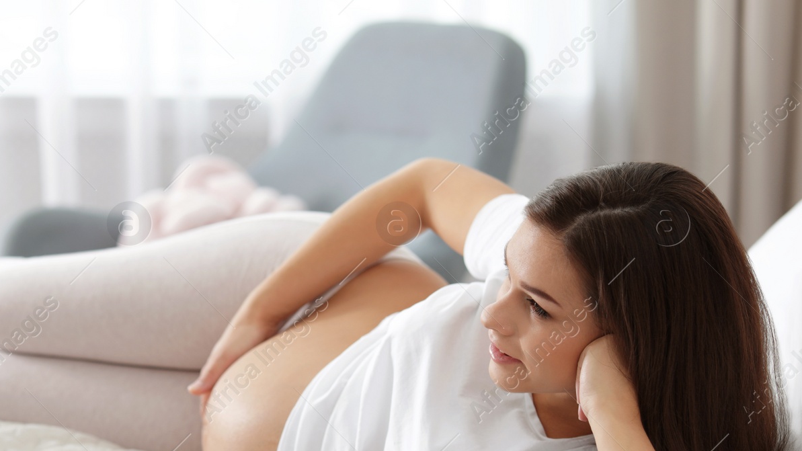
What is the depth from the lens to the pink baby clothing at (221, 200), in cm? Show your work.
Edge pixels: (118, 241), (303, 202)
Physical size parallel to the image plane: about 35.7 cm
Size in the image = sqrt((303 - 118)^2 + (241 - 202)^2) = 189 px
Focal length: about 2420 px
Distance from the camera = focal length * physical size / size in the image = 2420 * 35.7 / 189 = 457.1 cm
